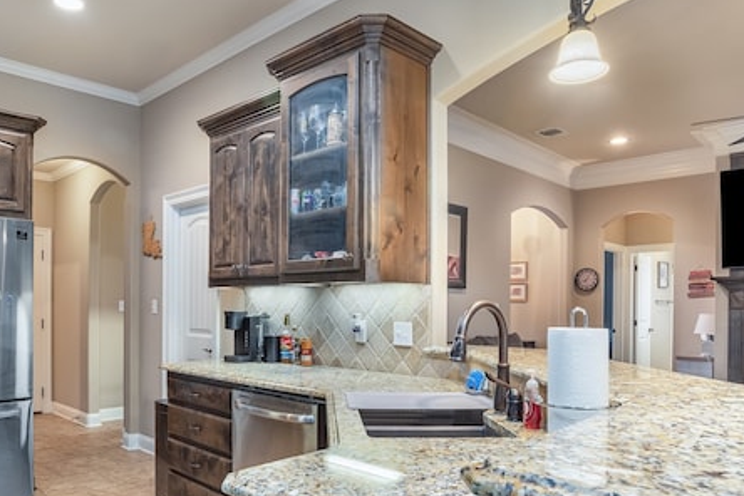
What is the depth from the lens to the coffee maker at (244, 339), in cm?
368.1
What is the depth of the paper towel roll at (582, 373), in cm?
130.0
